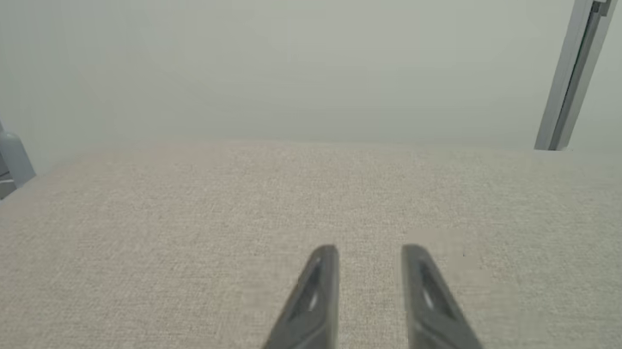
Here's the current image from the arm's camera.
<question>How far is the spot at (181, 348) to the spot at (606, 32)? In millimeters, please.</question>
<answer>760 mm</answer>
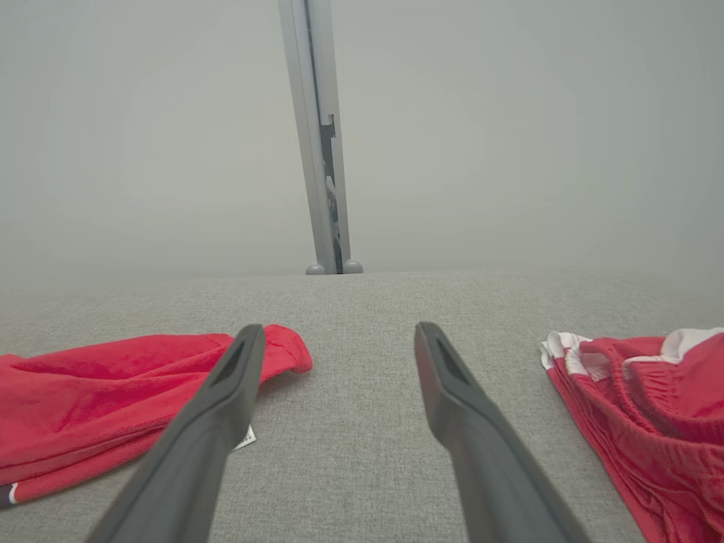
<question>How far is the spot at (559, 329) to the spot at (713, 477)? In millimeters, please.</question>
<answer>169 mm</answer>
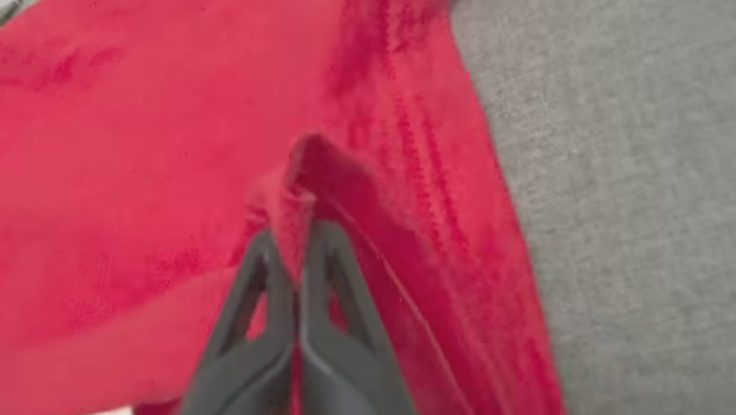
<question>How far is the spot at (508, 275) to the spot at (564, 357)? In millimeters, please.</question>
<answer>18 mm</answer>
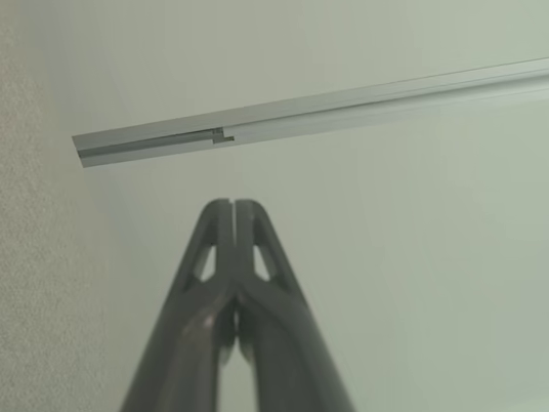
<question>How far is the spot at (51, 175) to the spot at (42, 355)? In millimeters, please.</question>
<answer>134 mm</answer>
